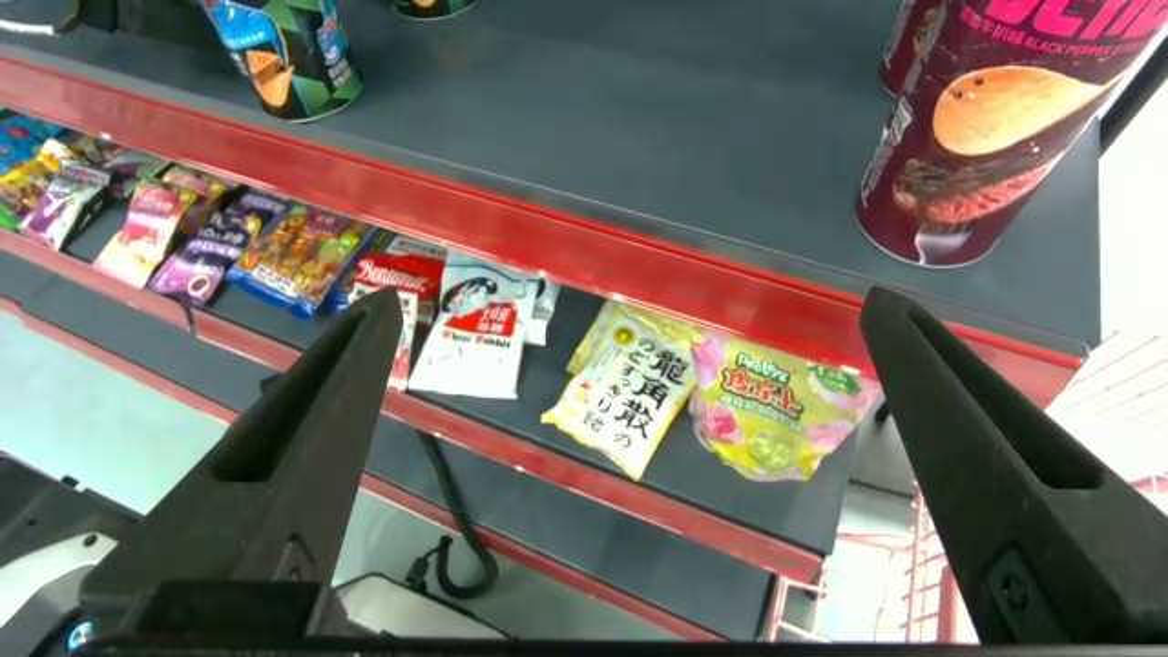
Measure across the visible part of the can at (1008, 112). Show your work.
Actual size: about 6.4 cm
Endpoints: (921, 46), (1062, 154)
Size in pixels = sqrt((1062 - 921)^2 + (154 - 46)^2) = 178 px
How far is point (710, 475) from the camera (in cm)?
65.0
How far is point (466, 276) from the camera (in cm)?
75.6
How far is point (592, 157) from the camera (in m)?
0.325
